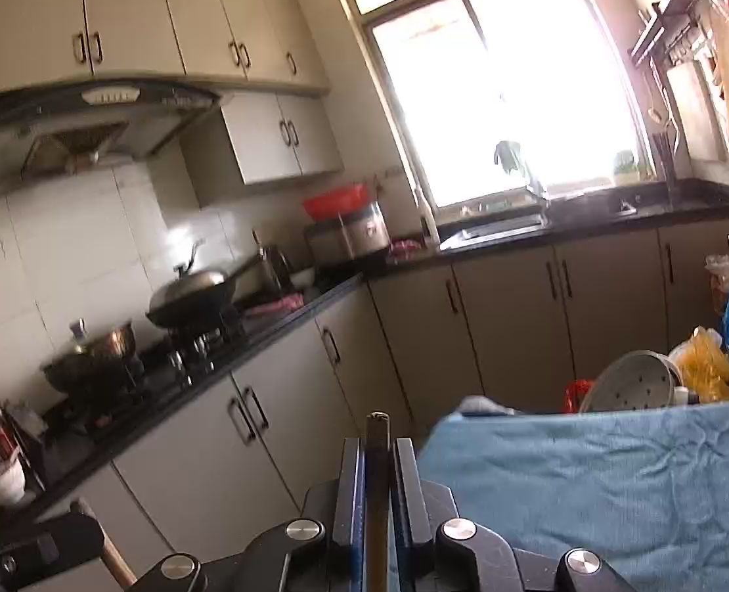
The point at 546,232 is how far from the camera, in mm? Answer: 1213 mm
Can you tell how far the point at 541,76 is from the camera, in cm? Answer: 155.0 cm
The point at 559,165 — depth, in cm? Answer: 166.4 cm
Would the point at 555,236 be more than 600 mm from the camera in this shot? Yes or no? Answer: Yes
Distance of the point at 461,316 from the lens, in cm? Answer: 145.1 cm
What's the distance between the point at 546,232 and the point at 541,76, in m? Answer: 0.920 m
